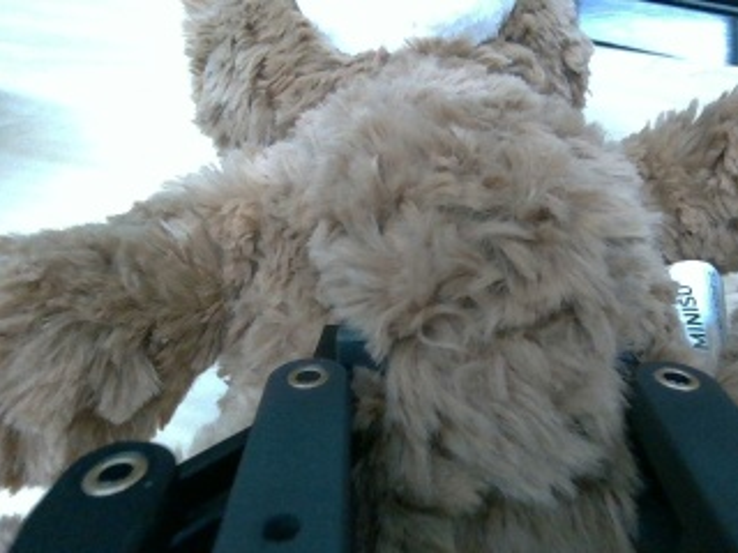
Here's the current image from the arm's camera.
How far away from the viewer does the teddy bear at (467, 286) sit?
About 7.1 centimetres.
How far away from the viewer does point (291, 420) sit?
About 6.4 centimetres.
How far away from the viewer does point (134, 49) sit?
About 38.8 centimetres.
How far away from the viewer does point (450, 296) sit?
About 7.1 centimetres.
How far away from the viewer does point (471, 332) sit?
About 6.9 centimetres.
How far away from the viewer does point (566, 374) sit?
About 6.7 centimetres.
